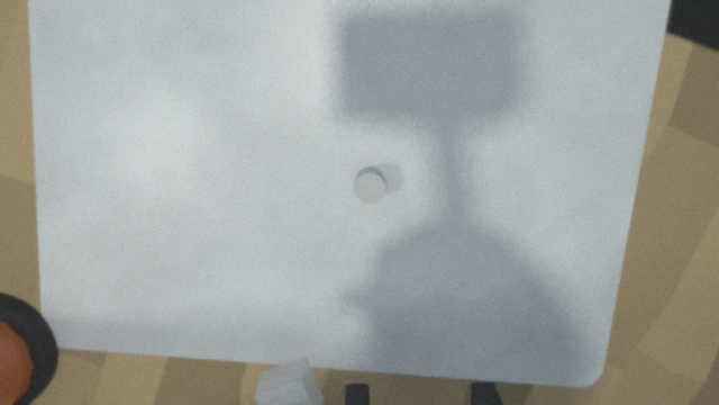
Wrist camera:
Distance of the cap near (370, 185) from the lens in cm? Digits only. 40.1
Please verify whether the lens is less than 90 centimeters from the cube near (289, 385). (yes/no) yes
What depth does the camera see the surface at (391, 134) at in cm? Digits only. 41.7
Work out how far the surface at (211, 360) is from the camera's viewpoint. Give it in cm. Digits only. 45.7
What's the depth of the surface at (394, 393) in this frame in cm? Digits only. 46.1
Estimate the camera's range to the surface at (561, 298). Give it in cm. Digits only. 44.2
